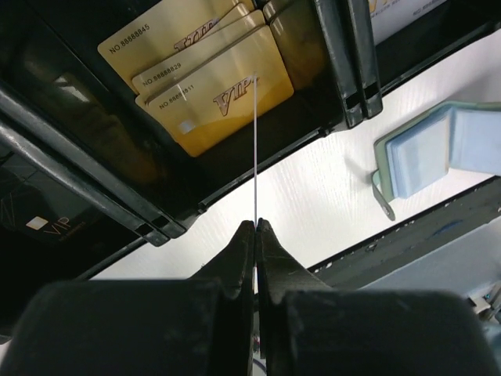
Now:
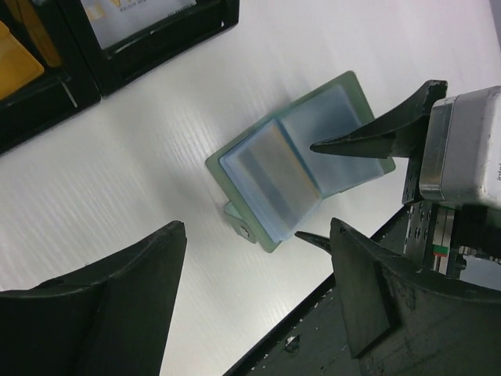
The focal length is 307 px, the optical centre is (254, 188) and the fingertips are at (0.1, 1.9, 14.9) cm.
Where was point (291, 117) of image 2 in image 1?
[469, 116]
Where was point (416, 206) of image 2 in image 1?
out of view
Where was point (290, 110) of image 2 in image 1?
[474, 110]
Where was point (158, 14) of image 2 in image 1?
[406, 15]
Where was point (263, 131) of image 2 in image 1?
[436, 122]
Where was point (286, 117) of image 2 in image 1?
[465, 113]
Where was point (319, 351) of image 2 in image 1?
[384, 253]
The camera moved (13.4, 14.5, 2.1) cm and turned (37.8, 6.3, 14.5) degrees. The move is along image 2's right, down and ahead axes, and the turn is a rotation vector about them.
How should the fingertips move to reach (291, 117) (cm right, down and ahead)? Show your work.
Same point in image 1: (469, 116)
Lens distortion: small
Without the rotation = (469, 116) rotated by (-37.8, -6.3, -14.5) degrees = (427, 276)
Parallax in y = 276 − 117 = 159 px
Pixels from centre = 276 − 188 = 88 px
Depth = (focal length × move down − pixels from centre × move ahead) ÷ parallax = (307 × 14.5 − 88 × 2.1) ÷ 159 = (4451.5 − 184.8) ÷ 159 = 4266.7 ÷ 159 = 26.8 cm
Right of the camera = (x − centre x) × depth ÷ focal length = (291 − 254) × 26.8 ÷ 307 = 3.2 cm
Down from the camera = (y − centre y) × depth ÷ focal length = (117 − 188) × 26.8 ÷ 307 = -6.2 cm
Offset = (right, down, depth) − fingertips = (3.2, -6.2, 26.8) − (0.1, 1.9, 14.9) = (3.1, -8.1, 11.9) cm
Between the fingers? no
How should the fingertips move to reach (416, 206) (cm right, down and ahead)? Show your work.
Same point in image 1: out of view, so can't triangulate
Estimated depth ≈ 19.3 cm
Right of the camera = (x − centre x) × depth ÷ focal length = (416 − 254) × 19.3 ÷ 307 = 10.2 cm
Down from the camera = (y − centre y) × depth ÷ focal length = (206 − 188) × 19.3 ÷ 307 = 1.1 cm
Offset = (right, down, depth) − fingertips = (10.2, 1.1, 19.3) − (0.1, 1.9, 14.9) = (10.1, -0.8, 4.4) cm
Between the fingers? no
